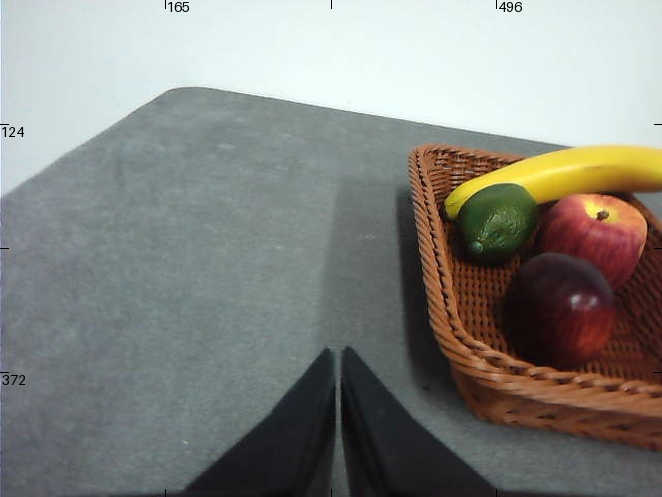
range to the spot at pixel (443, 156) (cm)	44.5
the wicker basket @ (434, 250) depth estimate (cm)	28.5
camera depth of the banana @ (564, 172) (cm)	40.1
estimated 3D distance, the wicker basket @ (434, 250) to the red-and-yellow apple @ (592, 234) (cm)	11.5
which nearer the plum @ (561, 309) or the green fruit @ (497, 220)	plum
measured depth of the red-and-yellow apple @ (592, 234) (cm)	31.5
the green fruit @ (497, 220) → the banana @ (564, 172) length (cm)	10.3
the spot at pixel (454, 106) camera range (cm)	69.4
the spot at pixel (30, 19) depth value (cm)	64.9
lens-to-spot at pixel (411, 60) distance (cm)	66.2
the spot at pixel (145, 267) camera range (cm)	32.7
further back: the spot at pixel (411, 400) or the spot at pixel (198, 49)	spot at pixel (198, 49)
